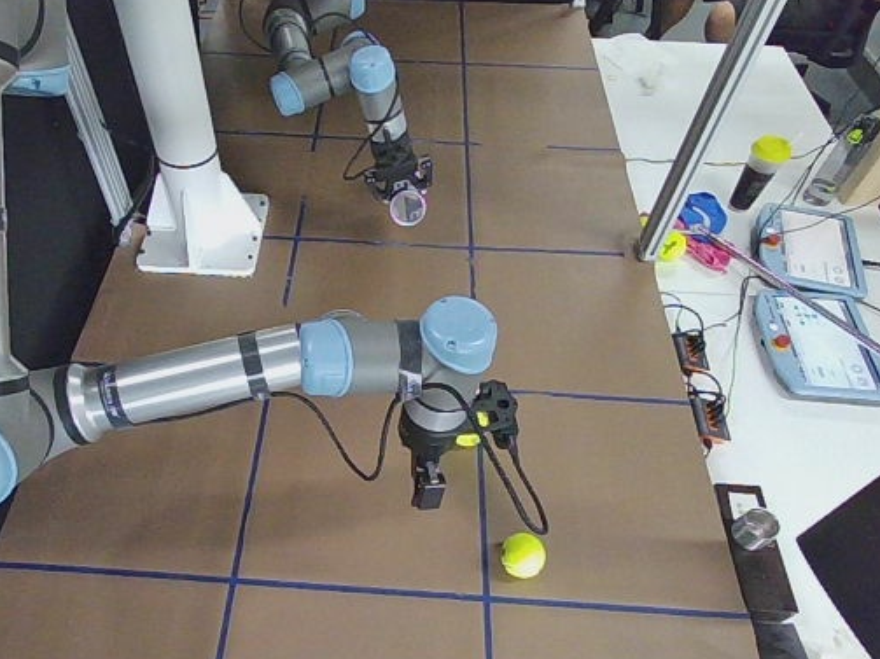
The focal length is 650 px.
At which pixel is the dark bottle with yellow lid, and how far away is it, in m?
(767, 152), 1.559 m
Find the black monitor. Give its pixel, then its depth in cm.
(865, 548), 88.1 cm
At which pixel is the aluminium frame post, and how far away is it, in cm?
(758, 18), 101.6 cm
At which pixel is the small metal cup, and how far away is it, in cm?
(753, 530), 107.8 cm
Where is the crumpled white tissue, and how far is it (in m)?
(639, 65), 2.107 m
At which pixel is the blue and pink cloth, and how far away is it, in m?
(705, 210), 1.676 m
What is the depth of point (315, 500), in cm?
110.2
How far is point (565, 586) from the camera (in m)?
1.01
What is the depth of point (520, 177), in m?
1.62
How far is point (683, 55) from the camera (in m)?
2.17
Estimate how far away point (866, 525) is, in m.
0.87
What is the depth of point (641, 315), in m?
1.35
